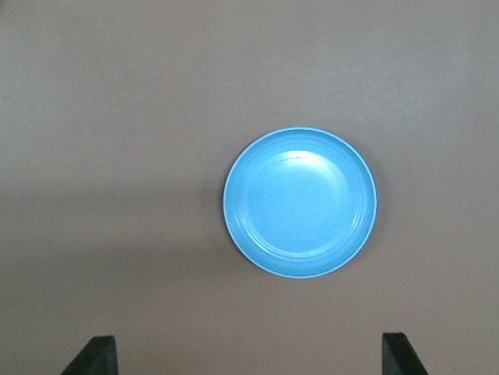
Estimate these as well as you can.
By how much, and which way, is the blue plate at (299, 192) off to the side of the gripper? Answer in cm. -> 4.0 centimetres right
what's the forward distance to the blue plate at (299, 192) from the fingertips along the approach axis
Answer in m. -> 0.433 metres
